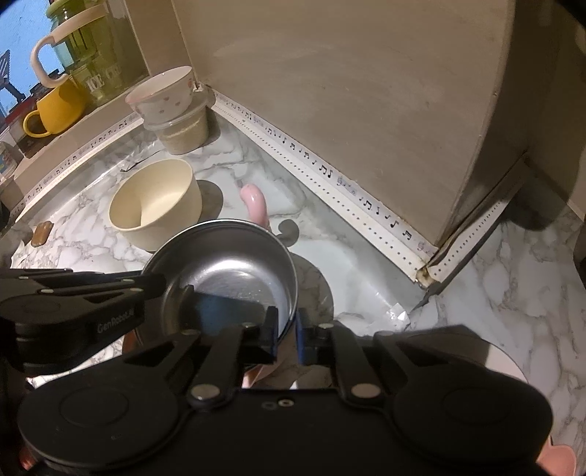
I'm trying to figure out if pixel (x=513, y=257) or pixel (x=146, y=188) is closer to the camera. Which? -> Pixel (x=513, y=257)
For this image, is pixel (x=511, y=247) less than 0.2 metres away from the camera? Write 1 for yes and 0 for no. -> 0
Give me the direct distance from pixel (x=271, y=264) to pixel (x=500, y=191). -> 0.238 metres
Estimate the distance between the camera and pixel (x=371, y=274). -> 0.244 metres
Is pixel (x=263, y=342) in excess of 0.22 metres from the lens? Write 1 for yes and 0 for no. -> 0
Measure how far pixel (x=511, y=247) and pixel (x=263, y=342) are from each other. -> 0.314 metres
Please report the distance between the lens and pixel (x=500, y=191). -> 0.208 metres
